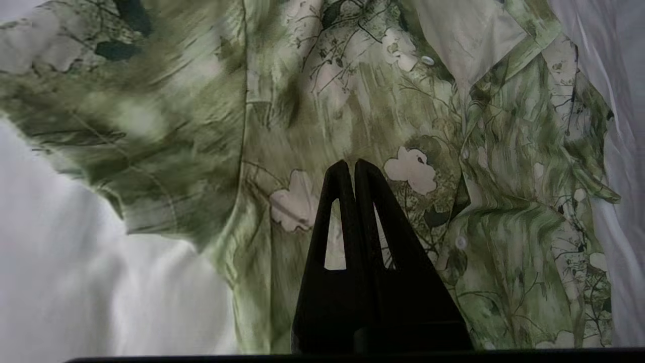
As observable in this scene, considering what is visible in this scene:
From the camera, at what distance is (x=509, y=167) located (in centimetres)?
40.0

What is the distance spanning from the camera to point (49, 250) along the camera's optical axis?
0.614 ft

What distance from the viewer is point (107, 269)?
0.655ft

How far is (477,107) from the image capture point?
0.376 meters

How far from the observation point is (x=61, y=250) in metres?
0.190

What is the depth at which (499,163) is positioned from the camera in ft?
1.279

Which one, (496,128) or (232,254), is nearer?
(232,254)

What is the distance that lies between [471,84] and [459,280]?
0.722ft

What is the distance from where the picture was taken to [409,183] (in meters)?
0.293

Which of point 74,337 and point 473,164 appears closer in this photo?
point 74,337

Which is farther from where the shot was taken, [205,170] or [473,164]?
[473,164]

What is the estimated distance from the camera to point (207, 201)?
21.3 centimetres

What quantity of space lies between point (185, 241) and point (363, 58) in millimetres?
211

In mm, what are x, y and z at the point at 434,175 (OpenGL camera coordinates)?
(104, 9, -307)

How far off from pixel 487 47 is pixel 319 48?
0.780 ft

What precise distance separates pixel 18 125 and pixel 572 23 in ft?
2.258

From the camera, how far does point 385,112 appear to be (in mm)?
295

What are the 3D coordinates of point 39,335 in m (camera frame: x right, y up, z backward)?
(-0.157, -0.083, -0.178)

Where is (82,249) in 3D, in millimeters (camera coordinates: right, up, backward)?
(-147, -39, -195)

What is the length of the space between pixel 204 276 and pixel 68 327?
0.254ft

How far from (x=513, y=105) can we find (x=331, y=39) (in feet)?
0.885
